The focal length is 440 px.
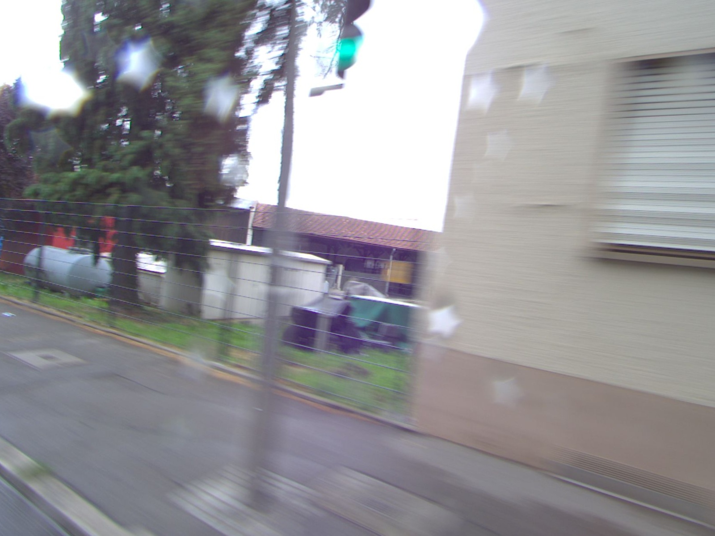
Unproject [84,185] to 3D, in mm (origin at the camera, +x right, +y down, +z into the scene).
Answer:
(-4908, -1426, 7945)

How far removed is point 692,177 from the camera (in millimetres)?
3122

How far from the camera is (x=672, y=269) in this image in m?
3.13

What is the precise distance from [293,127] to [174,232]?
21.0 ft

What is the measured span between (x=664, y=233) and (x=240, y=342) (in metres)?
6.91

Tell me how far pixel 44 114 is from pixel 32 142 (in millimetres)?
604

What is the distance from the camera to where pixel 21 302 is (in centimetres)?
811

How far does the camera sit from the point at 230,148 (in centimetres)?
625

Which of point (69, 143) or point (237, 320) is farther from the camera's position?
point (237, 320)

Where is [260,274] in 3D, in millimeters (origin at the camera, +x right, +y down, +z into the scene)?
(-2881, 207, 13109)

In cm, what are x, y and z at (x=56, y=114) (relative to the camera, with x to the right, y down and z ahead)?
(-599, -294, 885)

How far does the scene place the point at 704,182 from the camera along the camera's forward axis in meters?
3.08

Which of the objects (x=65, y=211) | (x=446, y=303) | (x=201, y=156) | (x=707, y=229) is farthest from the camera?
(x=65, y=211)

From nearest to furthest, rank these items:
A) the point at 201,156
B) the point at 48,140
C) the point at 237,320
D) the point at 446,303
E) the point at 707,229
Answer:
the point at 707,229 < the point at 446,303 < the point at 201,156 < the point at 48,140 < the point at 237,320

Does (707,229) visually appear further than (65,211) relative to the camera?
No

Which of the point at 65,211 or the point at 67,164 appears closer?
the point at 65,211

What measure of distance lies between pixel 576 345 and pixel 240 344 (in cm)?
622

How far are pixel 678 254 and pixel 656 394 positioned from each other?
3.16ft

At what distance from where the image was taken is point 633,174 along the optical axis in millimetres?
3311

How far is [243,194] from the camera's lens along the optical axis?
768 centimetres

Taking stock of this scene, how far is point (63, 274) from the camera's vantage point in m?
12.3

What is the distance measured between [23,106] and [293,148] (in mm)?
9308

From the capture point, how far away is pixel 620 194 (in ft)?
10.8
